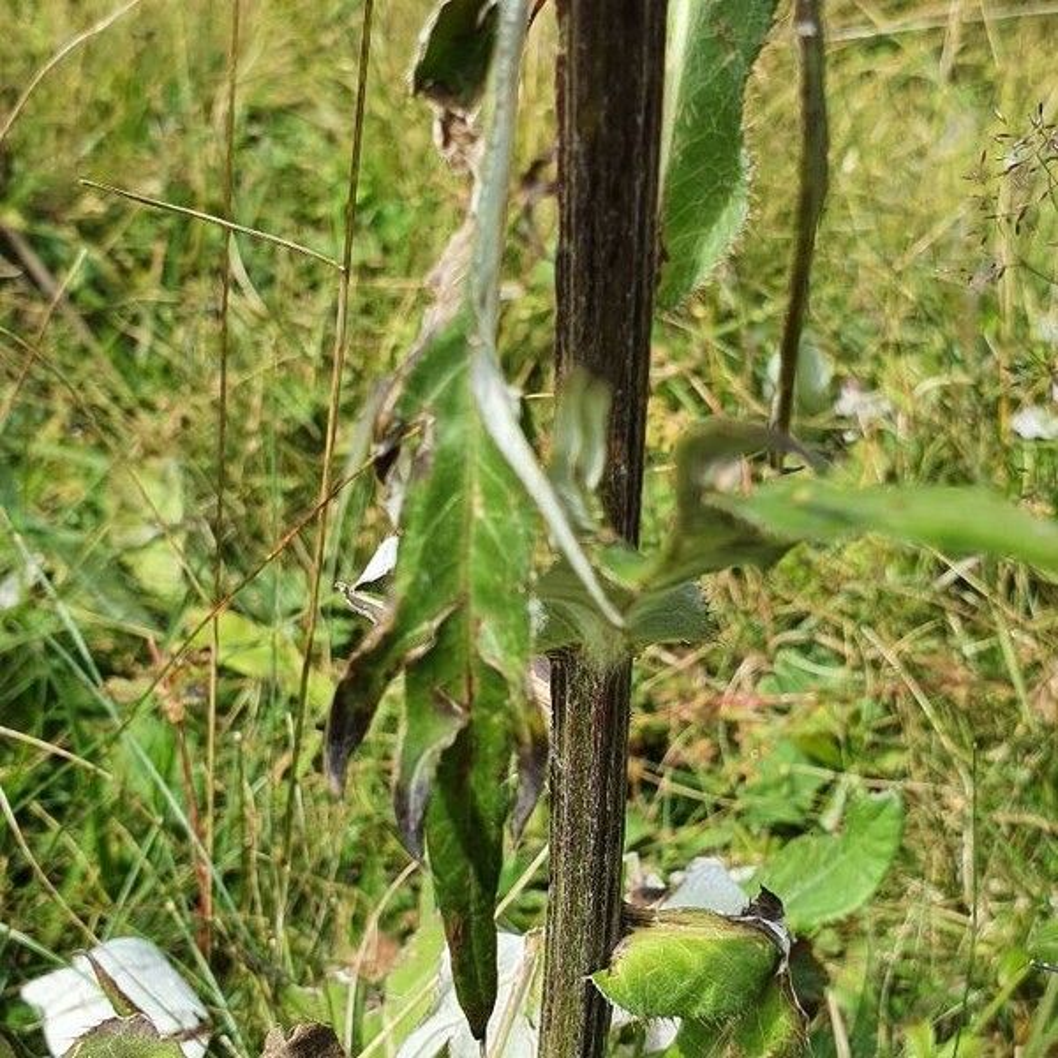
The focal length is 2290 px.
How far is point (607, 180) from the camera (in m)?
0.262
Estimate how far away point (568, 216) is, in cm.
26.5
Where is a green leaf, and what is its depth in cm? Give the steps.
Pixel: (464, 653)
Endpoints: (459, 320), (475, 1034)
Size in the image = √((475 - 459)² + (1034 - 320)²) = 714 px
True size ≈ 8.0 cm
Depth = focal length × true size / size in the image = 2290 × 8.0 / 714 = 25.7 cm
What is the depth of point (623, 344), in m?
0.269
